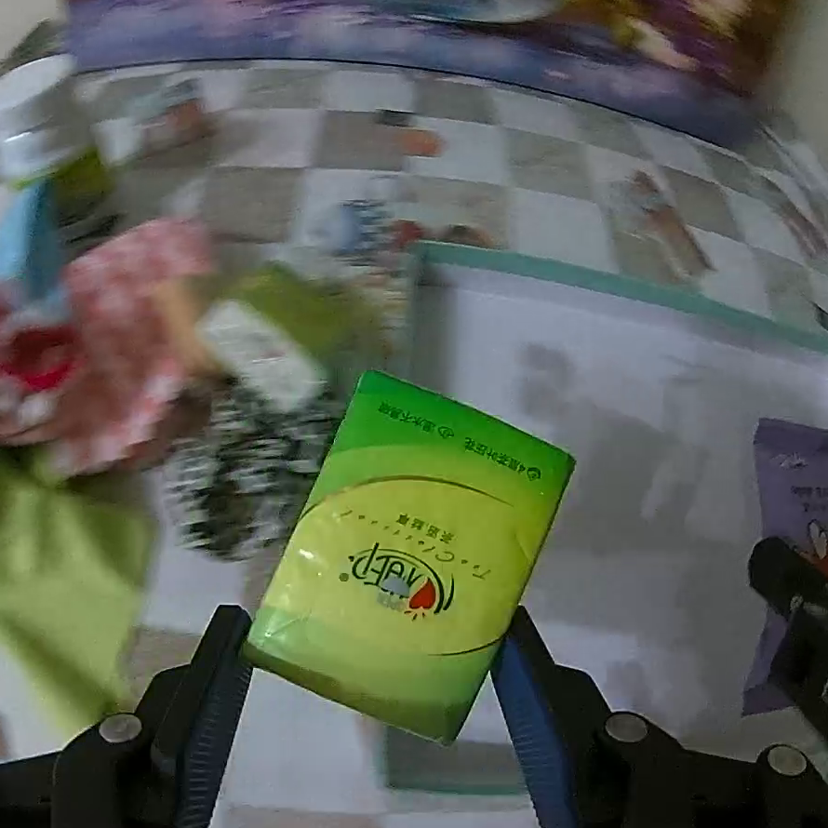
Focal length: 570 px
Question: Reply with right or left: which side of the green cloth near column 55, row 567 is the green tissue pack on in the image?
Answer: right

Question: The green tissue pack stays put; to reach it, must the green cloth near column 55, row 567 move farther from the camera or closer to it?
Answer: closer

Question: Suppose the fingers open to 4 in. Is the green tissue pack narrow enough to slip between them?
Answer: yes

